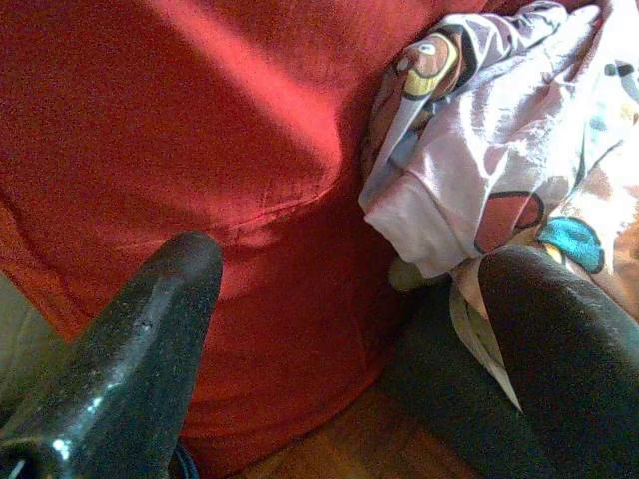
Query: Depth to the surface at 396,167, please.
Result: 28.1 cm
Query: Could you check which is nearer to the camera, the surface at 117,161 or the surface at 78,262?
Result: the surface at 117,161
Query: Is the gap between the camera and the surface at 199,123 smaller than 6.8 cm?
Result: nope
